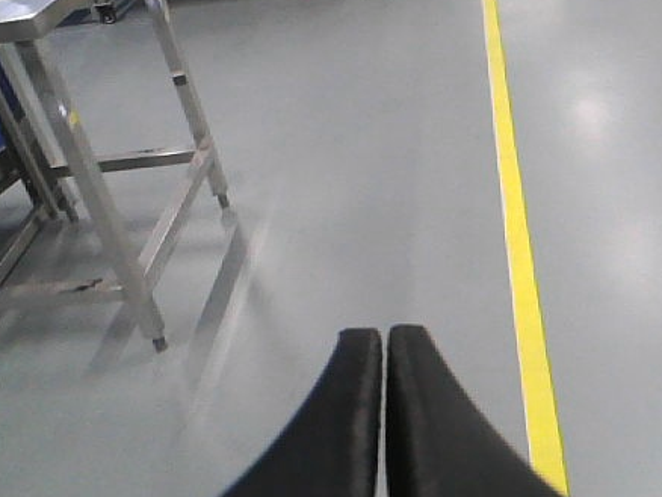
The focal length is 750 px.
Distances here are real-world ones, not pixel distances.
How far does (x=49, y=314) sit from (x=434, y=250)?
944 millimetres

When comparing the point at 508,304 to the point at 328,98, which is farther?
the point at 328,98

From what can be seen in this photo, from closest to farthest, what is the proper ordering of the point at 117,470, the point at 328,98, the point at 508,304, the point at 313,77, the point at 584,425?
the point at 584,425, the point at 117,470, the point at 508,304, the point at 328,98, the point at 313,77

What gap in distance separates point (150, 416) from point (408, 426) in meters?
1.529

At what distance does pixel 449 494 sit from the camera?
7.3 cm

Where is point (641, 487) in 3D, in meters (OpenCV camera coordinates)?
(0.494, 0.379, 1.197)

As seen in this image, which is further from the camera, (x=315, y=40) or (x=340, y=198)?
(x=315, y=40)

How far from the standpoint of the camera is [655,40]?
2.481 metres

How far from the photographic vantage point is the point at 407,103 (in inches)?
96.49

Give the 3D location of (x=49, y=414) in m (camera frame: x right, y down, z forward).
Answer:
(-0.572, 0.336, 1.610)

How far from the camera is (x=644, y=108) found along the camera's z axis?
2.135 metres

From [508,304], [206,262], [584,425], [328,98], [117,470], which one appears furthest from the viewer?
[328,98]

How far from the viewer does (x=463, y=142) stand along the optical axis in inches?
85.54

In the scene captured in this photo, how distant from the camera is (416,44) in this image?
111.93 inches

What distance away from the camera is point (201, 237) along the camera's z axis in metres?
2.031

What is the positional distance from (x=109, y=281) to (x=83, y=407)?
0.845 ft

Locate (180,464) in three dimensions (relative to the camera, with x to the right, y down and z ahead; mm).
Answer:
(-272, 393, 1428)

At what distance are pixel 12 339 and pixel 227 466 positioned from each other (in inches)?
28.89

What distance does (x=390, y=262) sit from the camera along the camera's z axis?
70.26 inches

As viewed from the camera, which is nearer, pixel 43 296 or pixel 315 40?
pixel 43 296

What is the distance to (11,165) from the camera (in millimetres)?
2121

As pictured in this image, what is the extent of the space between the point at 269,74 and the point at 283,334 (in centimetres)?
150.4

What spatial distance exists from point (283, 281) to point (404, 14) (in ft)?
5.839
